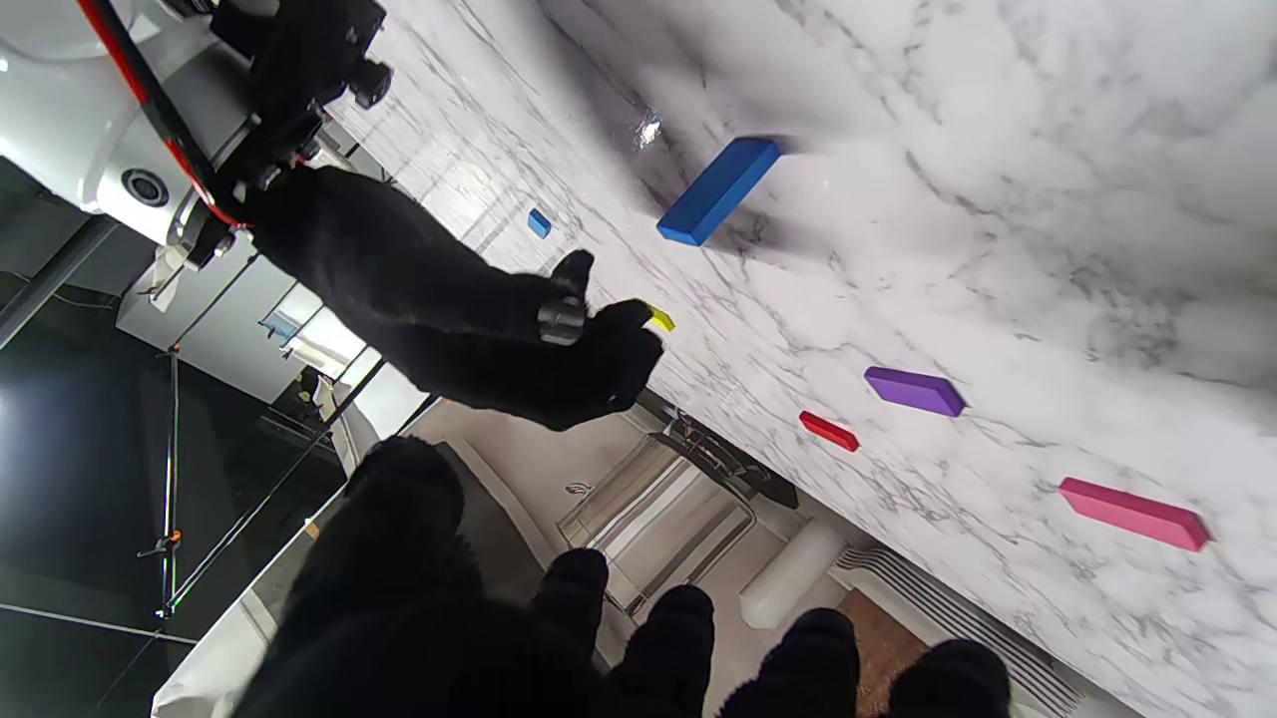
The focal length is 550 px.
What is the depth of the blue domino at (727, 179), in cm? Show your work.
Physical size ~ 4.6 cm
Endpoints: (674, 239), (764, 138)
Apparent size = sqrt((764 - 674)**2 + (239 - 138)**2) = 135 px
Distance from the camera = focal length * physical size / apparent size = 550 * 4.6 / 135 = 18.7 cm
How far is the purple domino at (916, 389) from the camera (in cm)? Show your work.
Physical size ~ 4.5 cm
Endpoints: (865, 377), (963, 401)
Apparent size = sqrt((963 - 865)**2 + (401 - 377)**2) = 101 px
Distance from the camera = focal length * physical size / apparent size = 550 * 4.5 / 101 = 24.5 cm
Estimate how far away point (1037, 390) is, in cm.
19.3
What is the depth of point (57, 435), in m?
3.194
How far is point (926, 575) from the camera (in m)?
0.625
